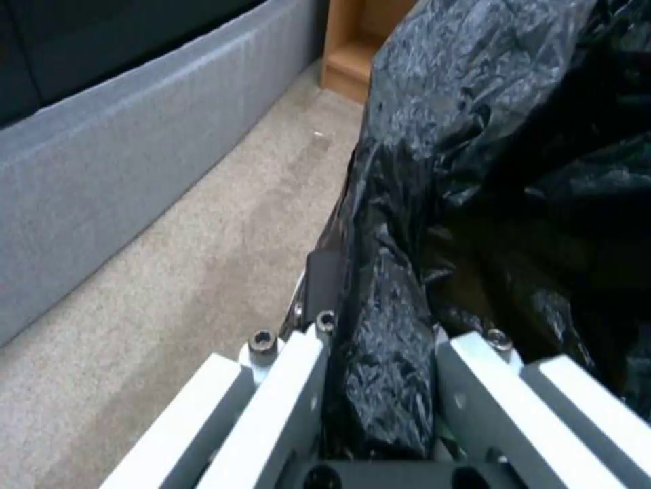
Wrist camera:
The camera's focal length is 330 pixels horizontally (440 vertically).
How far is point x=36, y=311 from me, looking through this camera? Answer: The depth is 42.3 cm.
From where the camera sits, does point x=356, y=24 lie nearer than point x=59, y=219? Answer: no
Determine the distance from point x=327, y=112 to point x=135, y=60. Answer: 50.3 cm or so.
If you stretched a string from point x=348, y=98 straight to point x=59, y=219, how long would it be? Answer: The distance is about 73.2 cm.
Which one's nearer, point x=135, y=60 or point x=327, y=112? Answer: Point x=135, y=60.
